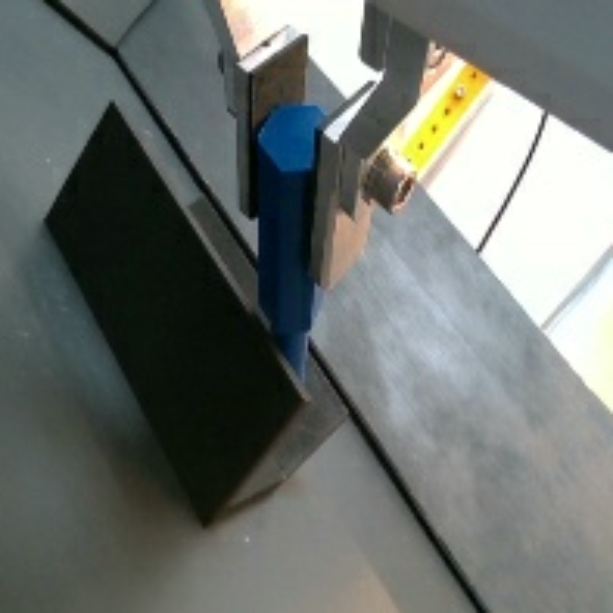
Q1. Is pixel (552, 409) more than 0.2 m from where the picture was taken? Write 1 for yes and 0 for no.
A1. 1

Q2. Looking at this photo, is pixel (57, 589) or pixel (580, 424) farther from where the picture was taken?
A2. pixel (580, 424)

Q3. Need depth of pixel (508, 222) from the camera. Report lengths in m. Digits only.
A3. 0.578

Q4. Now find how far pixel (508, 222) is from pixel (598, 350). Report lengths in m. Digits only.
A4. 3.375

Q5. What distance is pixel (141, 530) from the camera at? Report lengths in m. Digits only.
A5. 0.136

Q6. Which is more close to camera, pixel (598, 350) or pixel (468, 493)?
A6. pixel (468, 493)

Q7. Give me the direct distance from pixel (552, 409) to pixel (141, 530). Report lengths in m. Digits only.
A7. 0.384

